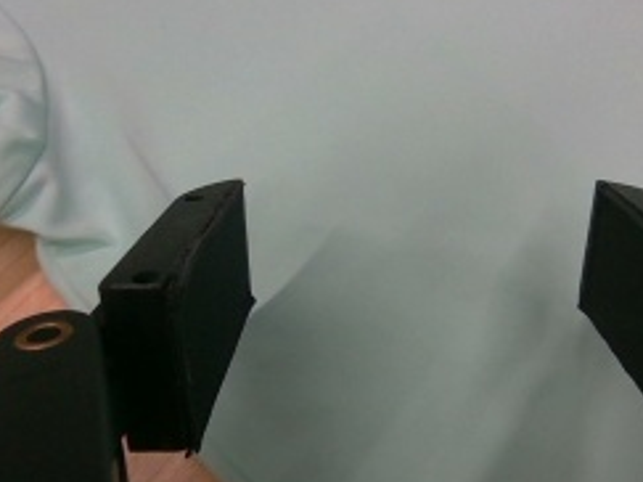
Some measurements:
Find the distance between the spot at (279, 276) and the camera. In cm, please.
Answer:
11.5cm.
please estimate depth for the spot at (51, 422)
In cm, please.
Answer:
5.8cm.
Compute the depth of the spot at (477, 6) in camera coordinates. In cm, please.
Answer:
14.8cm.
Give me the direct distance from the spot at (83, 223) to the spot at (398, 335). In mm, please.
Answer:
69mm.
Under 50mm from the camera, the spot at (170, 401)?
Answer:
No.
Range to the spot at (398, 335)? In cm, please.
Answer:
10.8cm.
